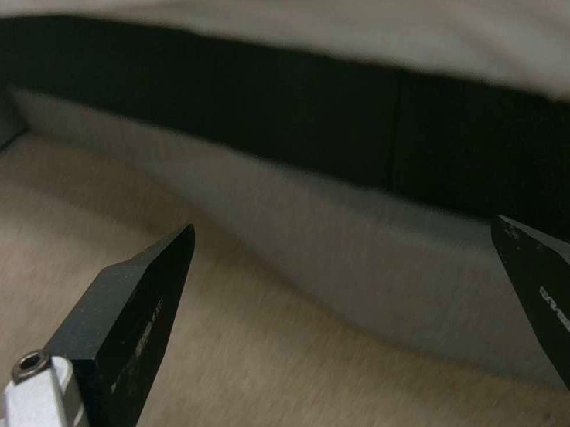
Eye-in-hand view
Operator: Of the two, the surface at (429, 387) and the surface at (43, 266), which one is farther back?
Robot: The surface at (43, 266).
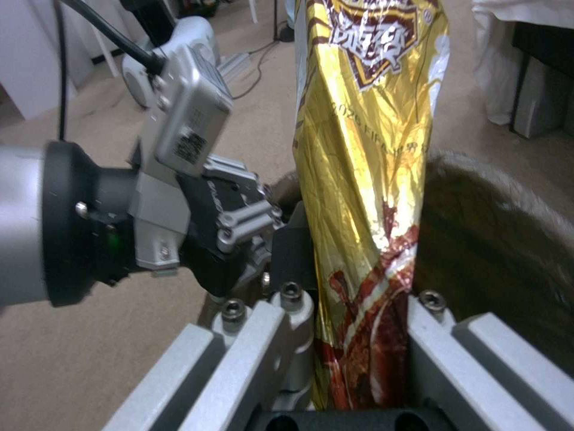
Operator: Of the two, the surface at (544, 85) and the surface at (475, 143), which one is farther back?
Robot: The surface at (475, 143).
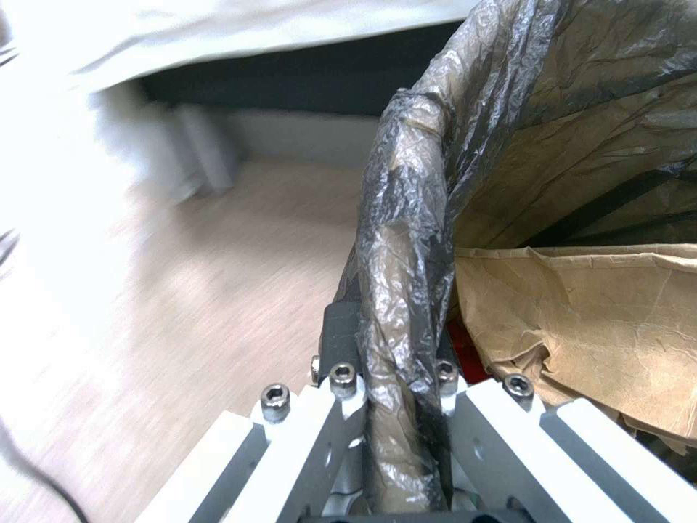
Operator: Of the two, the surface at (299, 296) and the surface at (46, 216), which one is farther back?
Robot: The surface at (46, 216).
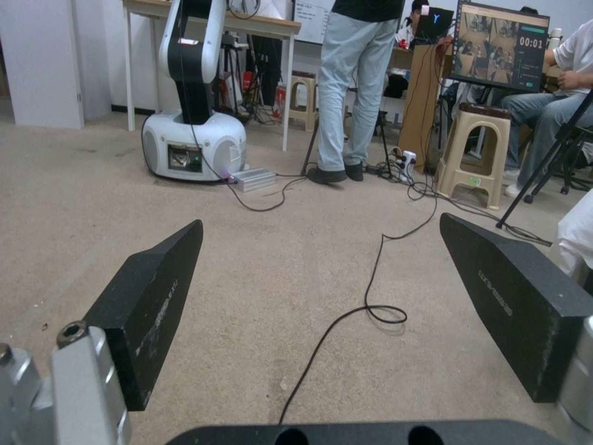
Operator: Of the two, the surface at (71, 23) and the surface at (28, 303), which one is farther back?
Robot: The surface at (71, 23).
